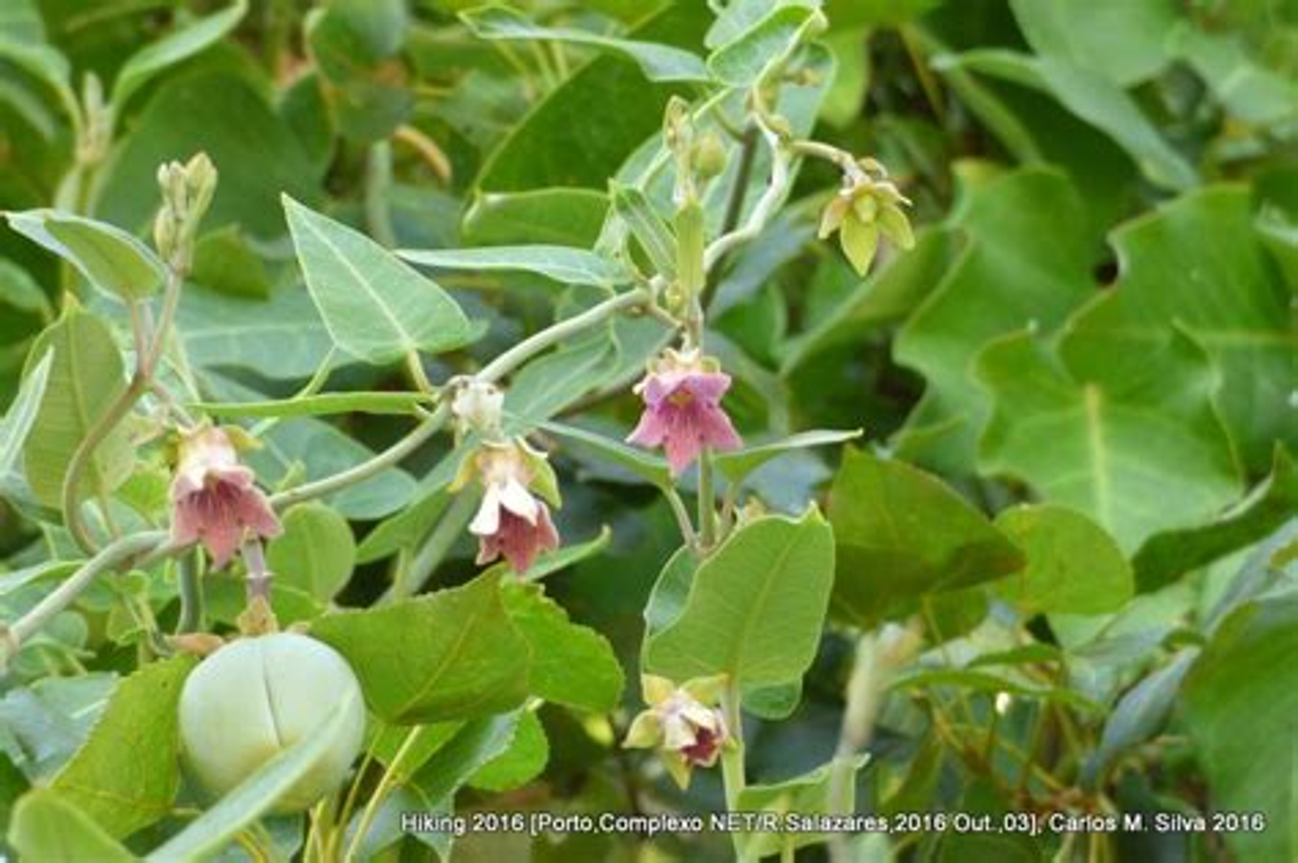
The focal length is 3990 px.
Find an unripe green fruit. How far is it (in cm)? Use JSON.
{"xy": [269, 713], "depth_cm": 79.7}
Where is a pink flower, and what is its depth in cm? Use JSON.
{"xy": [217, 497], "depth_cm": 82.8}
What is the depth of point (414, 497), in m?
1.011
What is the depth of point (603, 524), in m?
1.172
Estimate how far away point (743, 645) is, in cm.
85.5
